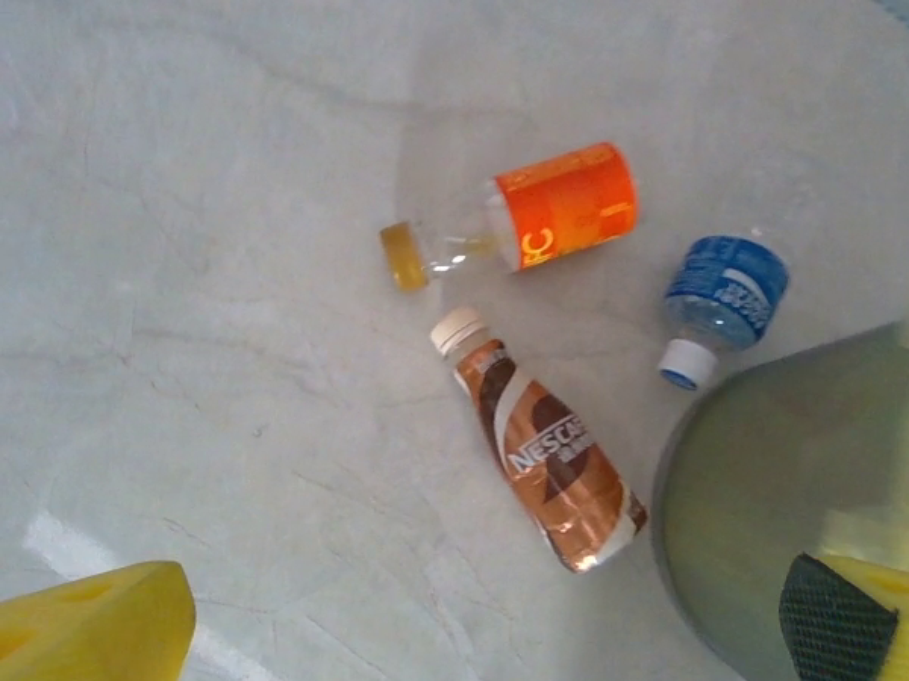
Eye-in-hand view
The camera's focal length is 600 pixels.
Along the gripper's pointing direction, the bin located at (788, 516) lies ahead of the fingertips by 12 centimeters.
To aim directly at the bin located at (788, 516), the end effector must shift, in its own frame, down.
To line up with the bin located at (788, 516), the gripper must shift right.
